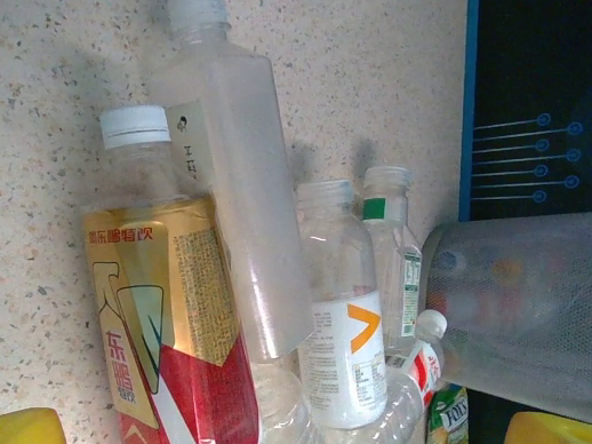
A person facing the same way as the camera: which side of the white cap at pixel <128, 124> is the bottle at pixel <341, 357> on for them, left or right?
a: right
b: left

a

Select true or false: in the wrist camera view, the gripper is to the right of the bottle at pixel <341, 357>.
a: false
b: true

a

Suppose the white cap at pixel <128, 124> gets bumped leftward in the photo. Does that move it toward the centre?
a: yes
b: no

b

